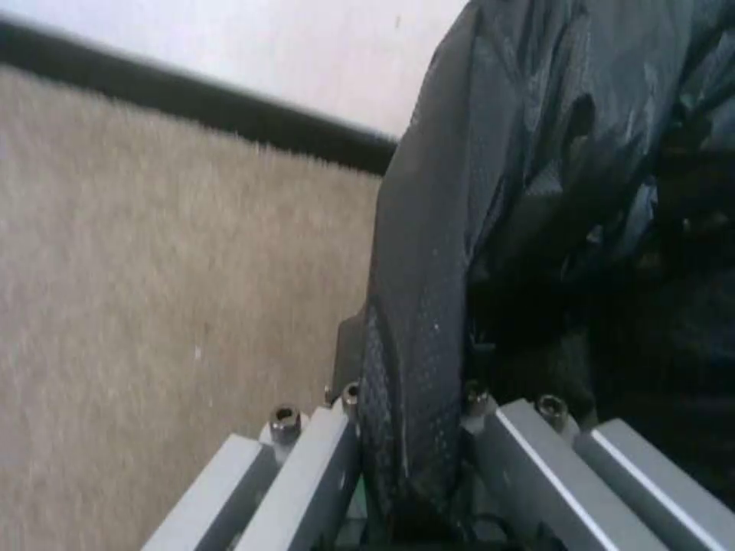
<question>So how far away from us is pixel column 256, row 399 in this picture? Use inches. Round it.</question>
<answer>Its depth is about 15 in.</answer>
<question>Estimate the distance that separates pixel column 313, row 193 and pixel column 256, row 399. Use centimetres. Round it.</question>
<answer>approx 21 cm</answer>
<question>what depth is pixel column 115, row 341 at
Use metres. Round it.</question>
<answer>Close to 0.36 m.</answer>
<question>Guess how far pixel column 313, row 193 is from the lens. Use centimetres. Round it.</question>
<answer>Somewhere near 48 cm.</answer>
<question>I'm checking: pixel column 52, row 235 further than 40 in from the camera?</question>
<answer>No.</answer>
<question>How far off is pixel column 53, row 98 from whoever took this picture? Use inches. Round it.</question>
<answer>Maybe 17 in.</answer>
